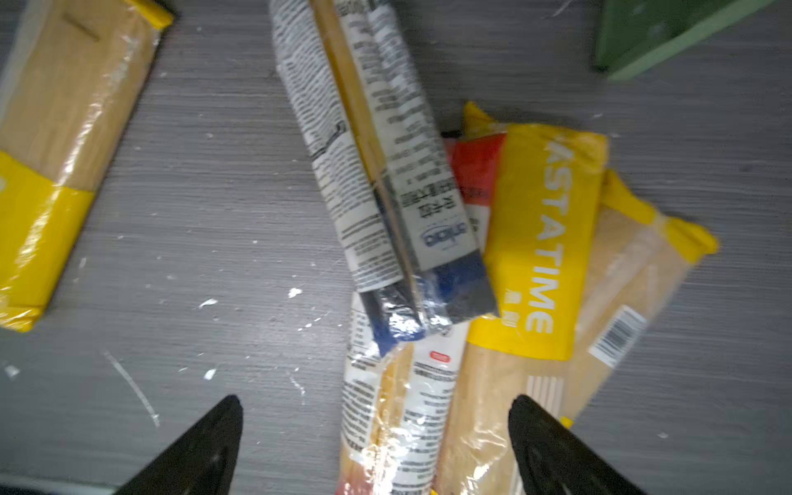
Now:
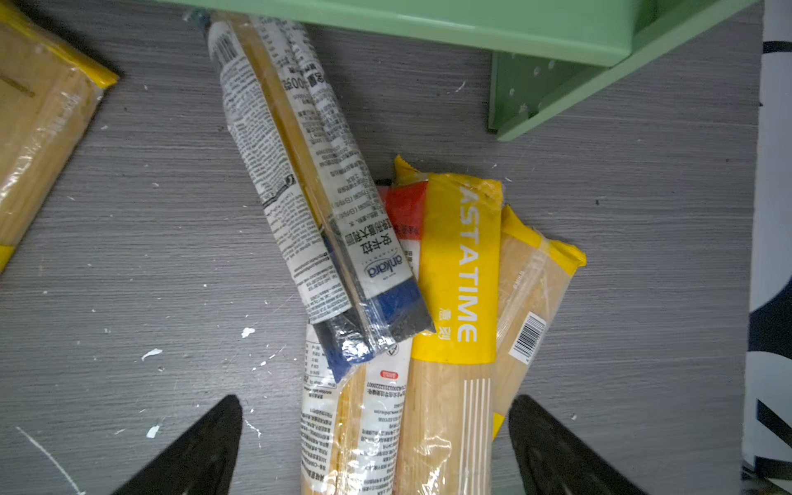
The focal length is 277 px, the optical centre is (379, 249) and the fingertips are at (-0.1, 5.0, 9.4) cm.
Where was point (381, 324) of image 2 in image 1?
[436, 302]
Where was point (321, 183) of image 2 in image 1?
[377, 132]
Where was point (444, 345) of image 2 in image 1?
[508, 332]
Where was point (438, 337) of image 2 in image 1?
[502, 323]
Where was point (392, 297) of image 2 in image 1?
[451, 272]
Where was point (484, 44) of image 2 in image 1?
out of view
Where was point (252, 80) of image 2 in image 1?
[303, 7]
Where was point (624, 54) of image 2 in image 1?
out of view
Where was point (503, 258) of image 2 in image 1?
[597, 235]
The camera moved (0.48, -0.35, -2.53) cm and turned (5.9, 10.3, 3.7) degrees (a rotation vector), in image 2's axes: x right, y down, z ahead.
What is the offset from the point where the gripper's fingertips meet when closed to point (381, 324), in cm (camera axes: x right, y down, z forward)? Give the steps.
Match in image 1: (436, 302)
Lens distortion: small
Corrected for the turn = (436, 302) rotated by (-5.9, -10.3, -3.7) degrees = (390, 329)
Disparity in x = 390 - 381 = 9 px, too small to triangulate
Depth: about 18.0 cm
Right of the camera: about 0.2 cm
Down from the camera: about 4.6 cm
From the fingertips = (right, down, depth) - fingertips = (0.2, 4.6, 18.0) - (-0.1, 5.0, 9.4) = (0.3, -0.4, 8.6) cm
Would closing now pinch that exact spot? no
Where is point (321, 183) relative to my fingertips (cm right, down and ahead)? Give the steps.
Match in image 1: (377, 132)
Lens distortion: small, but non-square pixels can throw off triangulation
Depth: about 18.4 cm
Right of the camera: about -3.8 cm
Down from the camera: about -4.1 cm
From the fingertips = (right, down, depth) - fingertips = (-3.8, -4.1, 18.4) - (-0.1, 5.0, 9.4) = (-3.7, -9.1, 9.0) cm
Would closing now pinch that exact spot? no
